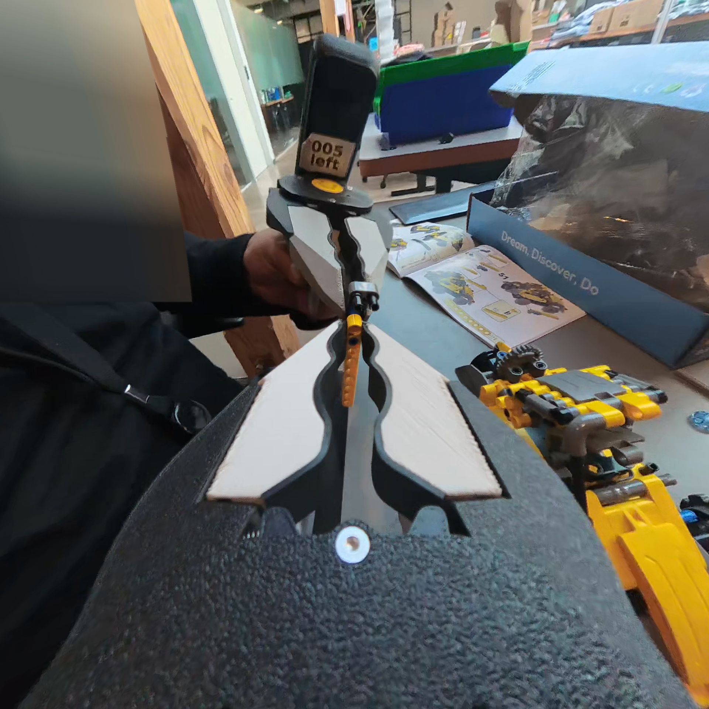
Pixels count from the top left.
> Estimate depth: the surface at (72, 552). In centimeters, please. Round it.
17 centimeters
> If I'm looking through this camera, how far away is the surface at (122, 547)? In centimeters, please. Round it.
5 centimeters
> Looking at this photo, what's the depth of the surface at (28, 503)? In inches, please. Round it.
6 inches
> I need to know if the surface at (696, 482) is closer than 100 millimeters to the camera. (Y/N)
N
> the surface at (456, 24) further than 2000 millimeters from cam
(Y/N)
Y
